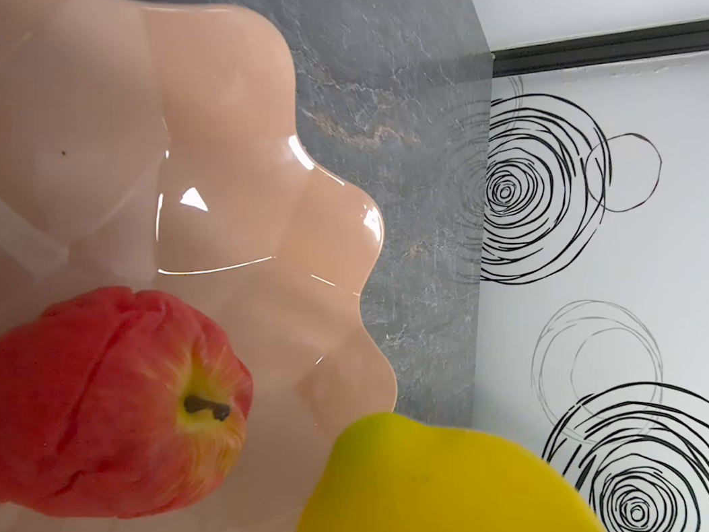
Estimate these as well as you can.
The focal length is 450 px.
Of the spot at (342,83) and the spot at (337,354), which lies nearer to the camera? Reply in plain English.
The spot at (337,354) sits closer.
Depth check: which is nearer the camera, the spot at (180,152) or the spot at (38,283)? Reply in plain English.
The spot at (38,283) is nearer the lens.
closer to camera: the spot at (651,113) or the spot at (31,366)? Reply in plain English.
The spot at (31,366) is closer to the camera.
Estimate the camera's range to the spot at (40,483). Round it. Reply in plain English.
Somewhere near 0.14 m.
